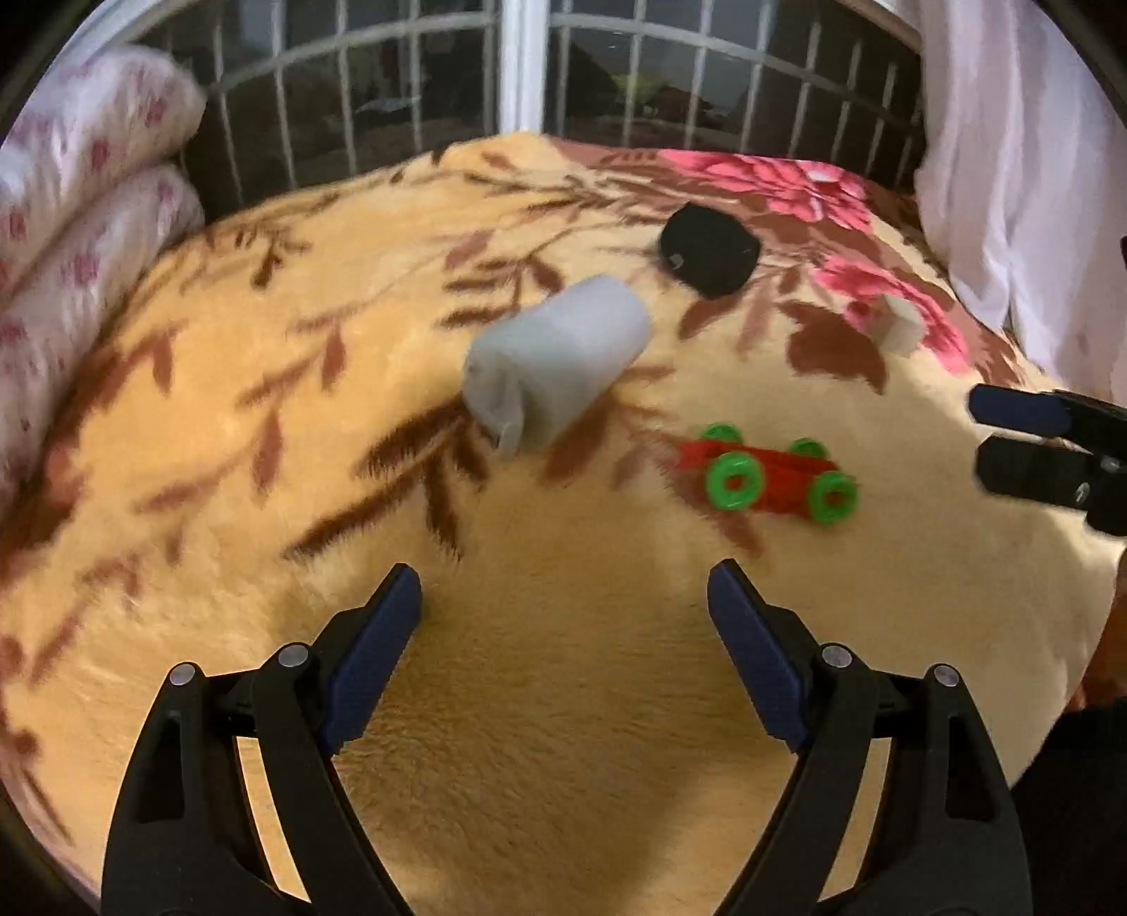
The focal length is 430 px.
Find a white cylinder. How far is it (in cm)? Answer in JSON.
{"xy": [542, 363], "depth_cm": 14.5}
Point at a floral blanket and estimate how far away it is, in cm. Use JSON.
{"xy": [268, 434], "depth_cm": 16.8}
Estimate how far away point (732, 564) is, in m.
0.110
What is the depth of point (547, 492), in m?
0.160
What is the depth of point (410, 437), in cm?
17.3
